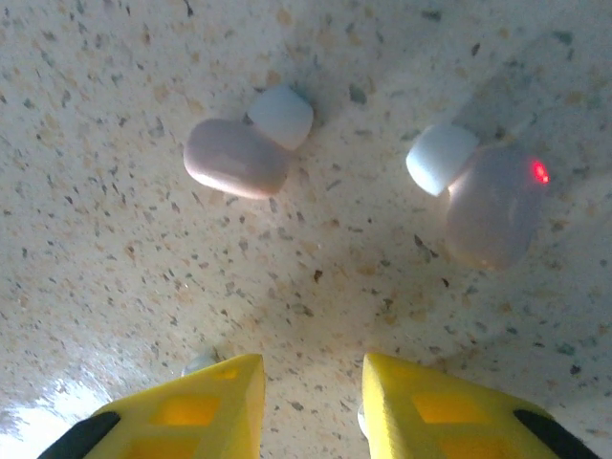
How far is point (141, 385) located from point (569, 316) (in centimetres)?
13.5

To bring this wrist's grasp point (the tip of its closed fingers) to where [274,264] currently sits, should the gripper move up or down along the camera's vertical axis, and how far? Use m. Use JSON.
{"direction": "up", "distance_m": 0.027}

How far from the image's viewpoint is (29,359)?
0.508 ft

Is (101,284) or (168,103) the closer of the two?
(168,103)

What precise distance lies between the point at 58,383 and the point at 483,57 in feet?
0.617

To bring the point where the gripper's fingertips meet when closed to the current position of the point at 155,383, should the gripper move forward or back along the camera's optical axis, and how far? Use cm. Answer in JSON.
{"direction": "forward", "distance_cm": 4.0}

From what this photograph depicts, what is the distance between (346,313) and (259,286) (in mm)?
24

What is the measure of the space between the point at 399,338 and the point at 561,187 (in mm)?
48

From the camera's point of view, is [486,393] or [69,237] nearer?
[486,393]

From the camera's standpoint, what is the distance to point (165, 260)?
0.106m

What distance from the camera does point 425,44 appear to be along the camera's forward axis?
0.212 ft

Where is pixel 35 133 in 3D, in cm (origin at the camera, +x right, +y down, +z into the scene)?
(-7.5, -2.7, 10.2)

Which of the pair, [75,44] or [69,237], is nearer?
[75,44]

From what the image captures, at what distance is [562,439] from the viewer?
0.055m

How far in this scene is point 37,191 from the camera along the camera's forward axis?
111 millimetres

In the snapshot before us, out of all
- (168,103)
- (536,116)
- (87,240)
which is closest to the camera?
(536,116)

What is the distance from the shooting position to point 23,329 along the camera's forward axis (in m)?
0.146

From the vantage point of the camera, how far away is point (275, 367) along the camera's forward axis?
10.9 centimetres

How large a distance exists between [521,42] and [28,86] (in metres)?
0.113

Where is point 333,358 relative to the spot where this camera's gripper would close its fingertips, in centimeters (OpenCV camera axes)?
(0.6, -0.1, 0.8)

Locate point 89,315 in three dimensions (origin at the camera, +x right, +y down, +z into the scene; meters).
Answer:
(-0.075, 0.028, 0.128)

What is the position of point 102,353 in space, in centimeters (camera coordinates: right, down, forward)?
(-7.5, 4.4, 13.6)

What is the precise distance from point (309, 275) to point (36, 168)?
8.5cm

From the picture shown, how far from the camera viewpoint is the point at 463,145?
0.209ft

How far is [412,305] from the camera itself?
8.7 cm

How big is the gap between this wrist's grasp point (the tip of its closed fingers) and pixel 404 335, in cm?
2.4

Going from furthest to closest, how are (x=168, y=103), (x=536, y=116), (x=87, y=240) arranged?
(x=87, y=240) → (x=168, y=103) → (x=536, y=116)
